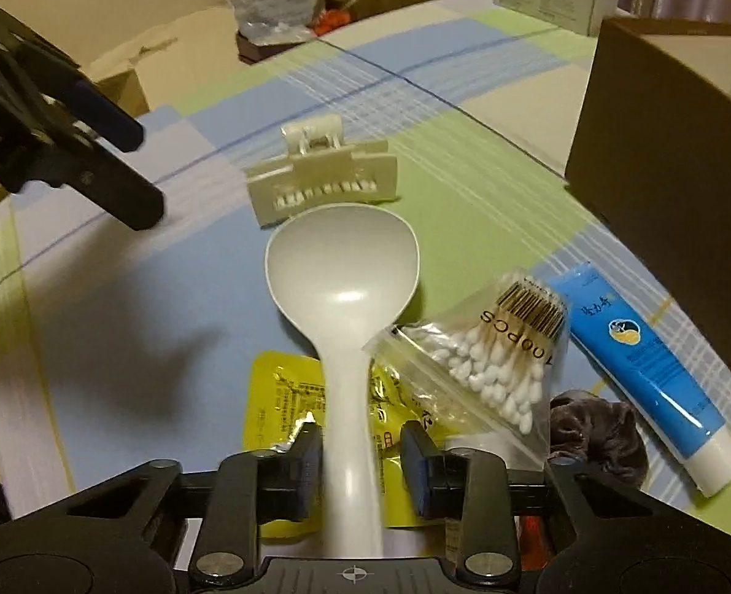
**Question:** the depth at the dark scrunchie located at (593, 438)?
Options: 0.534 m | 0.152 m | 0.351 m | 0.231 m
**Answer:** 0.152 m

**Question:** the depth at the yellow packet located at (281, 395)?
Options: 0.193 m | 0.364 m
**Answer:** 0.193 m

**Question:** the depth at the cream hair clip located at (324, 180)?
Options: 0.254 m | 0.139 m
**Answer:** 0.254 m

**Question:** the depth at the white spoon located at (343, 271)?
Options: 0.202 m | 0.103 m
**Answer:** 0.202 m

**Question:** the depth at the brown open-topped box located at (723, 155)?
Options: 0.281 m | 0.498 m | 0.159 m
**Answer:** 0.159 m

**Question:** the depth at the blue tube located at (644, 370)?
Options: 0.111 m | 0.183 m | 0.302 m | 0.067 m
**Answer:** 0.183 m

